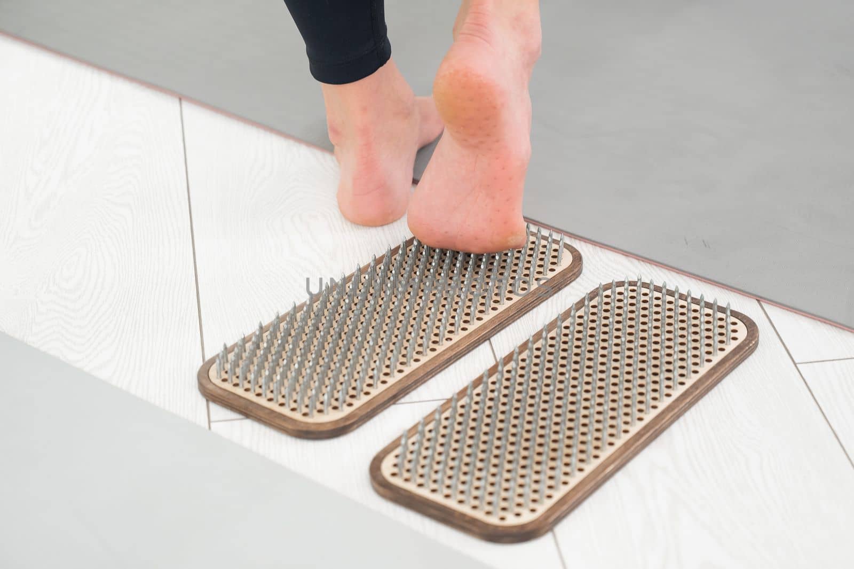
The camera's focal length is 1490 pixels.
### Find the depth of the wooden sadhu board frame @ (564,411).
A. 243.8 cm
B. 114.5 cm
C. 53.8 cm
B

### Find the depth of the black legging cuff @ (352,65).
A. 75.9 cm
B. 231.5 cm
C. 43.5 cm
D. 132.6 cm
D

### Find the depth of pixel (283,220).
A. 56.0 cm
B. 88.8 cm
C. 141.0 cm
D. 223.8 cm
C

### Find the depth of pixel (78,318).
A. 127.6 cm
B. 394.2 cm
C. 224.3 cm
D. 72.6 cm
A

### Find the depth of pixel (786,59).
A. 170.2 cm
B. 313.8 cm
A

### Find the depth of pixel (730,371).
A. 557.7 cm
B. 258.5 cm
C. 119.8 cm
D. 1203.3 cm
C

